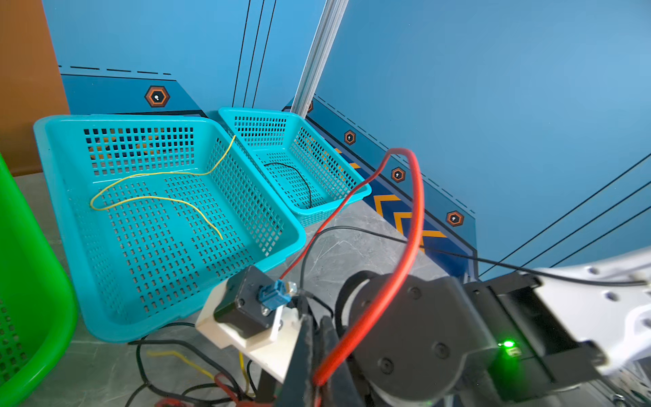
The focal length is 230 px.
point (150, 108) distance to camera: 0.476 m.
farther from lens, point (322, 93) or point (475, 248): Point (322, 93).
distance from camera to point (339, 333): 0.170 m.
lens-to-point (189, 79) distance: 0.500 m.
